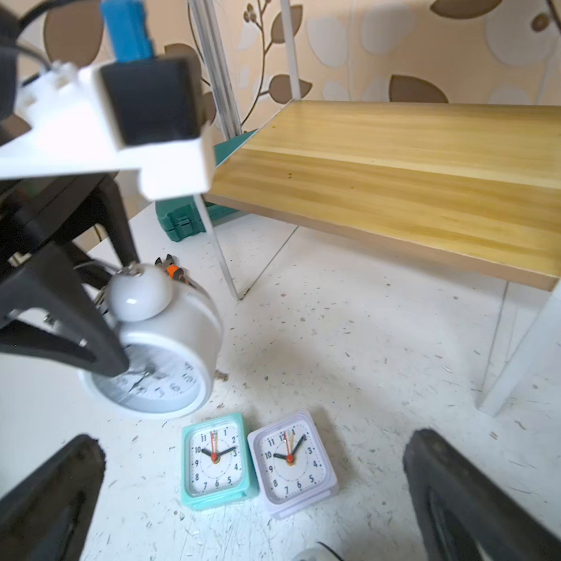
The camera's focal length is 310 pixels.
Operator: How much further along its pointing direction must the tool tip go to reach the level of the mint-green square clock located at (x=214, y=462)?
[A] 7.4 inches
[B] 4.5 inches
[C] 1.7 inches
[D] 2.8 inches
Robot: [B]
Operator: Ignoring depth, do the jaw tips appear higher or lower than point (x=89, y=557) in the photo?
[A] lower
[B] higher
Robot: [B]
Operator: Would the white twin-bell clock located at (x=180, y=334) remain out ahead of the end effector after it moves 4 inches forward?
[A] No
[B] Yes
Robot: [A]
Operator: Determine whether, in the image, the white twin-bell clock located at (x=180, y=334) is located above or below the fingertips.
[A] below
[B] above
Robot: [B]
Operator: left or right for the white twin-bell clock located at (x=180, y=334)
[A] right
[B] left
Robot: [B]
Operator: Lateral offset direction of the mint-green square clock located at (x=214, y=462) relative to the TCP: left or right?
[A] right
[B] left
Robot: [B]
